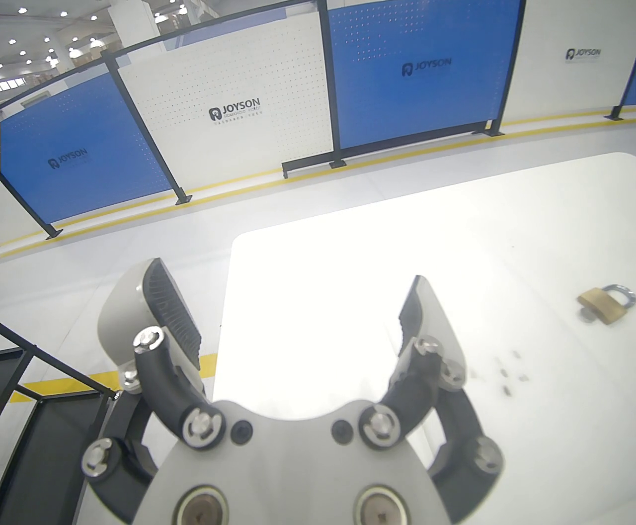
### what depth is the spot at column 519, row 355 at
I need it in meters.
0.245

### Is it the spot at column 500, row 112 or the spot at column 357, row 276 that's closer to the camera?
spot at column 357, row 276

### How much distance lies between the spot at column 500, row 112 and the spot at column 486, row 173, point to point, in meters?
0.865

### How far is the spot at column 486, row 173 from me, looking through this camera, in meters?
1.644

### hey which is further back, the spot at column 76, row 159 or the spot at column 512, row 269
spot at column 76, row 159

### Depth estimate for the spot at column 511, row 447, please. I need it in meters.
0.192

